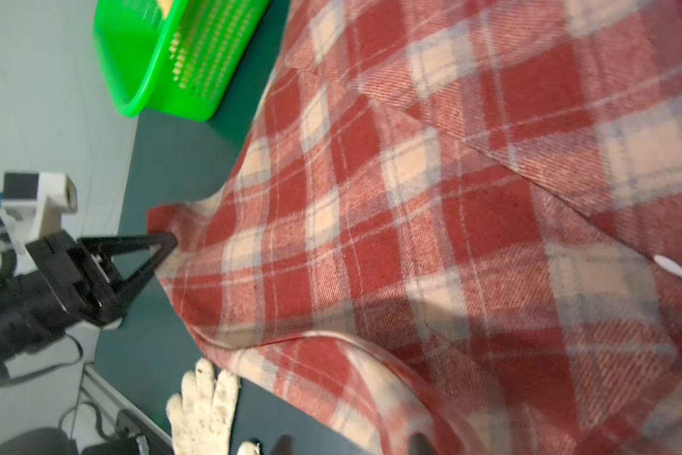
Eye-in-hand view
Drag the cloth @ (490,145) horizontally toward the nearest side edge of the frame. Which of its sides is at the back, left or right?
left
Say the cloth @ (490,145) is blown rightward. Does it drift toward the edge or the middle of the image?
the edge
